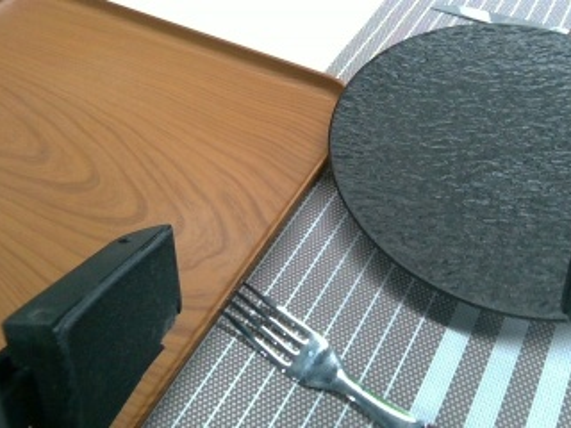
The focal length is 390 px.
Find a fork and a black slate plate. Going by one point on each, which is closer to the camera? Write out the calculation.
Fork: at (313, 353), depth ~ 18.6 cm
Black slate plate: at (527, 161), depth ~ 22.6 cm
Comparison: 18.6 < 22.6
Answer: fork
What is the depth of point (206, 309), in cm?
19.9
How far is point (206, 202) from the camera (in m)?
0.233
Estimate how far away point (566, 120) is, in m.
0.237
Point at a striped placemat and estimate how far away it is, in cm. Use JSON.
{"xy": [480, 355], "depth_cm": 18.3}
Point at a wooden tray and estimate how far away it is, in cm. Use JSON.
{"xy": [90, 152], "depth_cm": 25.9}
